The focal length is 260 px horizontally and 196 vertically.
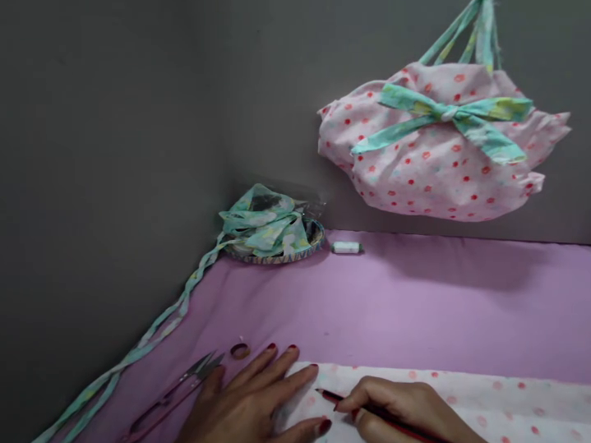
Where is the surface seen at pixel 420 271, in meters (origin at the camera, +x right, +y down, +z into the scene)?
(0.203, 0.108, 0.387)

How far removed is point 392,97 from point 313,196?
0.825 ft

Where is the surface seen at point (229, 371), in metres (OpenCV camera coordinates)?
(-0.068, 0.204, 0.252)

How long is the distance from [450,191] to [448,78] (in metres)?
0.14

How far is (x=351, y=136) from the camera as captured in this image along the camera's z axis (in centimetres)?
31.1

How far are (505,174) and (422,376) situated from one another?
0.28 m

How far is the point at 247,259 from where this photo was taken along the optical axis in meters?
0.41

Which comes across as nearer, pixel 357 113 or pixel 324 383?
pixel 324 383

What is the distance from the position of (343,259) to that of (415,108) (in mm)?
291

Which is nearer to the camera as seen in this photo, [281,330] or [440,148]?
[440,148]

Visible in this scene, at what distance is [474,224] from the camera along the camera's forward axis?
484 mm

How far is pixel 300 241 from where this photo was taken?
437 millimetres

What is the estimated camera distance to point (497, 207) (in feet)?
0.89

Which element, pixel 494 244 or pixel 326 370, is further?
pixel 494 244

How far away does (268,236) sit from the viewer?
40.6cm

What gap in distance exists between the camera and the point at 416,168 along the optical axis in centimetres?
27.3

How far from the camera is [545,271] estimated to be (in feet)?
1.22

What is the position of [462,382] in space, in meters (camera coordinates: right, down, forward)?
(0.157, 0.203, 0.203)

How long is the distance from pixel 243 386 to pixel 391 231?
0.42 m

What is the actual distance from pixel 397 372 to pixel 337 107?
1.264ft

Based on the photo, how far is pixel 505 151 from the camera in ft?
0.70
